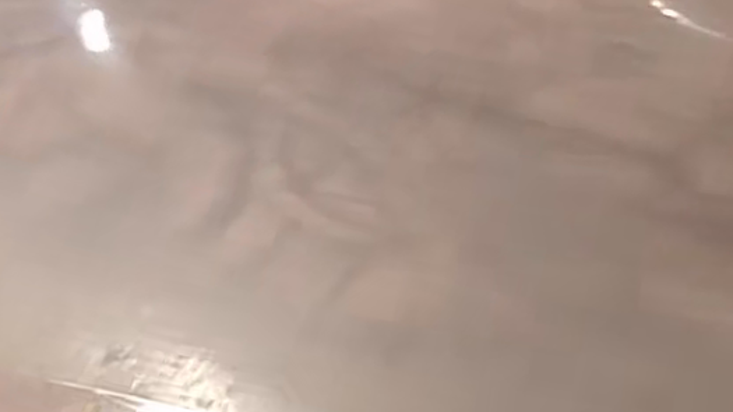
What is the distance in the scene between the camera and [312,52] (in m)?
0.30

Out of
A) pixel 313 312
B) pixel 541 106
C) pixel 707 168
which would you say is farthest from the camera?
pixel 541 106

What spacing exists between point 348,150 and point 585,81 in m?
0.09

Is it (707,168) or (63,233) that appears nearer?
(63,233)

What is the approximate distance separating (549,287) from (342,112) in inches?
3.82

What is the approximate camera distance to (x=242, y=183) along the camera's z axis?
0.22m

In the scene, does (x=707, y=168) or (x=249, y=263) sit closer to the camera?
(x=249, y=263)

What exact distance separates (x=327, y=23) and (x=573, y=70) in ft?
0.32

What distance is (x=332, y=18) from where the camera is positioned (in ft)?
1.08

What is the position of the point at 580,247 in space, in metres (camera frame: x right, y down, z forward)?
(0.047, 0.009, 0.189)

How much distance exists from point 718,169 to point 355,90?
109 mm

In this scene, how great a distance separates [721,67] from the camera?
0.29 meters

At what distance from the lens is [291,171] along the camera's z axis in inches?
8.73

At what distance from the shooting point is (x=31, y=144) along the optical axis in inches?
9.28

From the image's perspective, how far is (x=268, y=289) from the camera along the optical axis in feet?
0.59

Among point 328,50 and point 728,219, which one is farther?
point 328,50

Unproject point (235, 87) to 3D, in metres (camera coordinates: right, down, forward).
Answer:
(-0.040, -0.037, 0.268)

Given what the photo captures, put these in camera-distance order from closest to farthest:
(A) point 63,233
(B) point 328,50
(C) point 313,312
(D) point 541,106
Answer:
1. (C) point 313,312
2. (A) point 63,233
3. (D) point 541,106
4. (B) point 328,50

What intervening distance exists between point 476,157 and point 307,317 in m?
0.07

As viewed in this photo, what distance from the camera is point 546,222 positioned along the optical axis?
197mm

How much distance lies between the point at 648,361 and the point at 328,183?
9.0cm

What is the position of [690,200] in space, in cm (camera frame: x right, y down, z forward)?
(7.8, -0.1, 20.5)

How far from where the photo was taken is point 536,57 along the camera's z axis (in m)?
0.29
